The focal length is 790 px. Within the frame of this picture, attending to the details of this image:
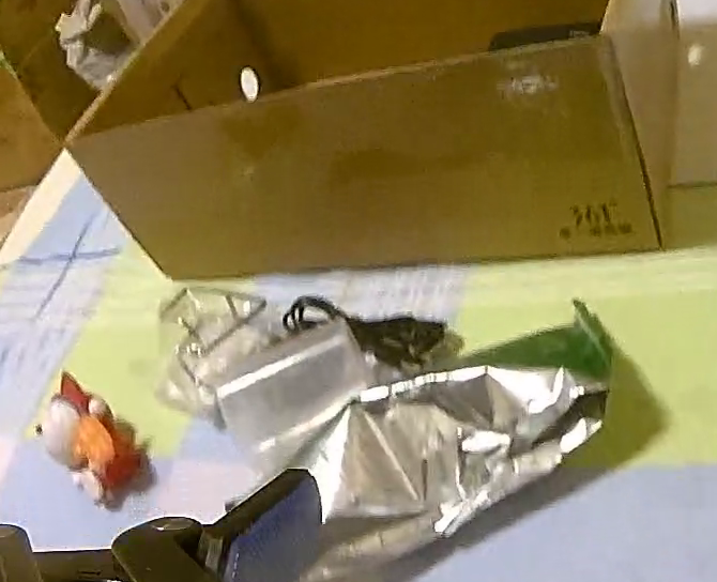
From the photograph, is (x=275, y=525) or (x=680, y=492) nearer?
(x=275, y=525)

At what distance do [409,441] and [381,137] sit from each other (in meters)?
0.145

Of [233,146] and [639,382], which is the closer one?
[639,382]

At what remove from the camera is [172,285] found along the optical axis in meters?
0.543

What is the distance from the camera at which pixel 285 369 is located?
1.258 feet

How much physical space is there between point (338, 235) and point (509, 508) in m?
0.190

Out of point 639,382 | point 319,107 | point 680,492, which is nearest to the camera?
point 680,492

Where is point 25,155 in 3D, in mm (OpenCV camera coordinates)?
(-635, -246, 1403)

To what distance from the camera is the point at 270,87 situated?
0.646 meters

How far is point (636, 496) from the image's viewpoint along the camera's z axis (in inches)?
11.91

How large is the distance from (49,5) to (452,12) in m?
1.098

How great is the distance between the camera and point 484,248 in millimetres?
421

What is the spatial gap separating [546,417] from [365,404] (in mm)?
77

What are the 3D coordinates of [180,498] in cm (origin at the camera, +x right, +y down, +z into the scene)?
(-9.7, 10.7, 40.7)

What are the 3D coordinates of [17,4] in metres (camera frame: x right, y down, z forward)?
(-0.635, -0.499, 1.289)

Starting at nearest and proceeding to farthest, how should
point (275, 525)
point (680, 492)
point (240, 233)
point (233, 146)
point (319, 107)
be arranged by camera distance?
point (275, 525)
point (680, 492)
point (319, 107)
point (233, 146)
point (240, 233)

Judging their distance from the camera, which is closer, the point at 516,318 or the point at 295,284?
the point at 516,318

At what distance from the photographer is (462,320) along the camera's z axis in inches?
16.12

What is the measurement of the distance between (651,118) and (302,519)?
315 mm

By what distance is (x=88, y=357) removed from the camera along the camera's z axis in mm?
528

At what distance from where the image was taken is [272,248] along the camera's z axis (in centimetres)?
48.1

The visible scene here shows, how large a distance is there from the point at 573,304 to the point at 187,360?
0.698 feet

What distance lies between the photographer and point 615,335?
1.186 feet
